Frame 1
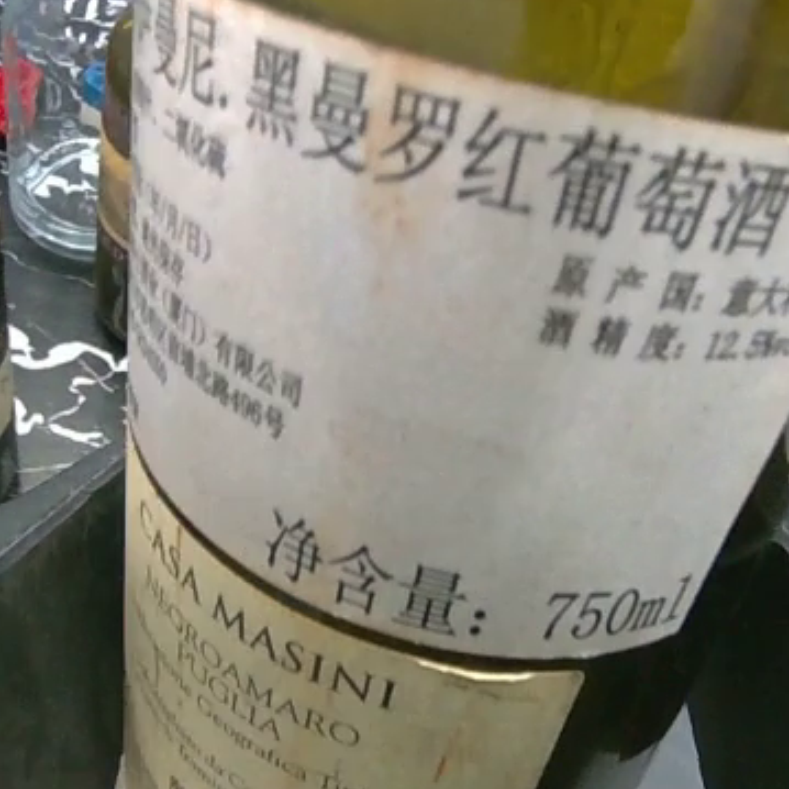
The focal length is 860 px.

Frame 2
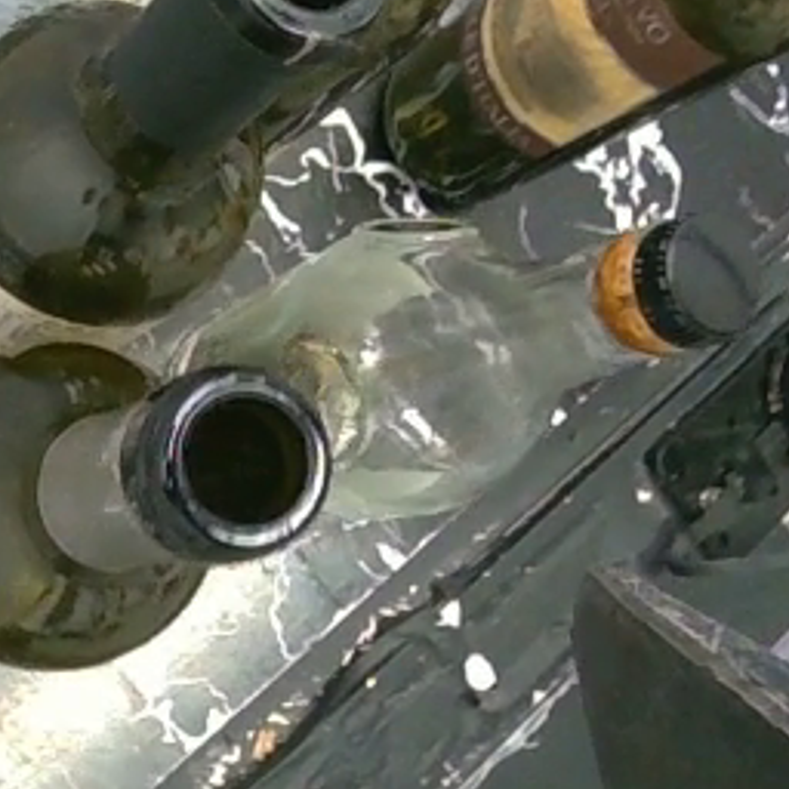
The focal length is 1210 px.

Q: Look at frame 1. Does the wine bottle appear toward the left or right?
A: left
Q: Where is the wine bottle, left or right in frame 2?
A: left
